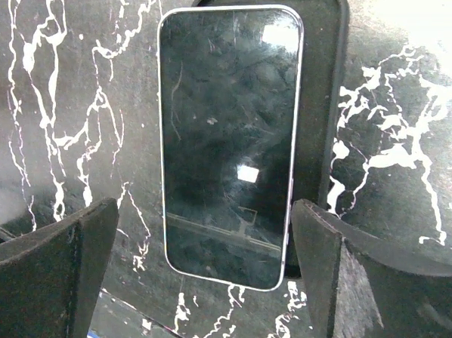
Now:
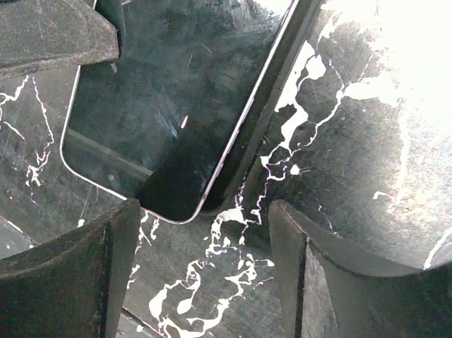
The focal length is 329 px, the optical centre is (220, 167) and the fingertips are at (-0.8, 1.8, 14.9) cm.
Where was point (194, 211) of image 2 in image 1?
[279, 277]
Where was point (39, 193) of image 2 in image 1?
[145, 276]
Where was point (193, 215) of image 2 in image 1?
[278, 281]
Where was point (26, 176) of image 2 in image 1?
[133, 264]
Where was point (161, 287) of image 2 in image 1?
out of view
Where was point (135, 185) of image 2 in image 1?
[229, 270]
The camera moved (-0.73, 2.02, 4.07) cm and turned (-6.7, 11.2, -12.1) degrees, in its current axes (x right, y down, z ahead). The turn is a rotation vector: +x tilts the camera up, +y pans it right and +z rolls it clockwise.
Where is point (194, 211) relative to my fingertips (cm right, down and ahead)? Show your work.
Match in image 1: (279, 277)
Lens distortion: small
Corrected for the turn = (279, 277) rotated by (6.7, -11.2, 12.1) degrees = (194, 238)
Parallax in y = 238 - 211 = 27 px
Pixels from centre = 238 - 167 = 71 px
Depth = (focal length * move down - pixels from centre * move ahead) / parallax = (329 * 2.02 - 71 * 4.07) / 27 = (664.58 - 288.97) / 27 = 375.61 / 27 = 13.9 cm
Right of the camera = (x - centre x) * depth / focal length = (194 - 220) * 13.9 / 329 = -1.1 cm
Down from the camera = (y - centre y) * depth / focal length = (211 - 167) * 13.9 / 329 = 1.9 cm
From the fingertips = (right, down, depth) - fingertips = (-1.1, 1.9, 13.9) - (-0.8, 1.8, 14.9) = (-0.3, 0.1, -1.0) cm
Would closing now pinch that exact spot? yes
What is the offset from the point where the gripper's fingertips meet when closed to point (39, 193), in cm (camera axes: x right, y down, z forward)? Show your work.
Match in image 1: (145, 276)
Lens distortion: small
Corrected for the turn = (145, 276) rotated by (6.7, -11.2, 12.1) degrees = (58, 216)
Parallax in y = 216 - 193 = 23 px
Pixels from centre = 216 - 167 = 49 px
Depth = (focal length * move down - pixels from centre * move ahead) / parallax = (329 * 2.02 - 49 * 4.07) / 23 = (664.58 - 199.43) / 23 = 465.15 / 23 = 20.2 cm
Right of the camera = (x - centre x) * depth / focal length = (39 - 220) * 20.2 / 329 = -11.1 cm
Down from the camera = (y - centre y) * depth / focal length = (193 - 167) * 20.2 / 329 = 1.6 cm
From the fingertips = (right, down, depth) - fingertips = (-11.1, 1.6, 20.2) - (-0.8, 1.8, 14.9) = (-10.3, -0.2, 5.3) cm
Would closing now pinch that exact spot? no
